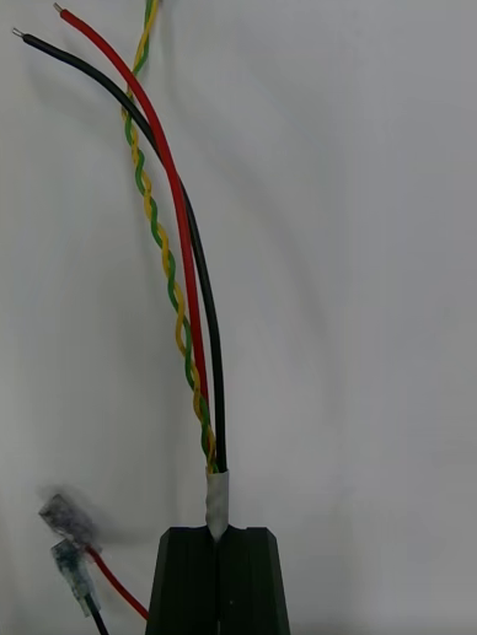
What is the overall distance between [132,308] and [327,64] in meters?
0.075

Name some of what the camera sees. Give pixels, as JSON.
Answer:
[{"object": "cable", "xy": [188, 283]}]

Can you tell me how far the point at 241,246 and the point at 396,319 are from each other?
4.4cm

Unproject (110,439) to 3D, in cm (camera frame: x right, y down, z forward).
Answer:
(-3.7, 3.5, 13.8)

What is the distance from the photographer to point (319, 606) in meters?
0.157

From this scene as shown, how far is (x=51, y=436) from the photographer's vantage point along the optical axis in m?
0.138

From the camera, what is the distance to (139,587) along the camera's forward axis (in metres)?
0.155

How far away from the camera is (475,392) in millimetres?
132

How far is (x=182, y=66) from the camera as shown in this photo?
108 mm

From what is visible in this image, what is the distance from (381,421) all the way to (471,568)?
5.9 centimetres

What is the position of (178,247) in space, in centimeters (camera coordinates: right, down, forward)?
(-1.5, -1.7, 12.1)

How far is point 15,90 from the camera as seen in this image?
0.109m

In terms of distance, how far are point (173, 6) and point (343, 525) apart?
0.144 metres

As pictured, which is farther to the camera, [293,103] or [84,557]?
[84,557]

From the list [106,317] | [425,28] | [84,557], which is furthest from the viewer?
[84,557]

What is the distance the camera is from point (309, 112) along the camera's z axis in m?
0.111

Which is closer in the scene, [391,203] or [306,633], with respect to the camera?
[391,203]

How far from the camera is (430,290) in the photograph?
124 millimetres
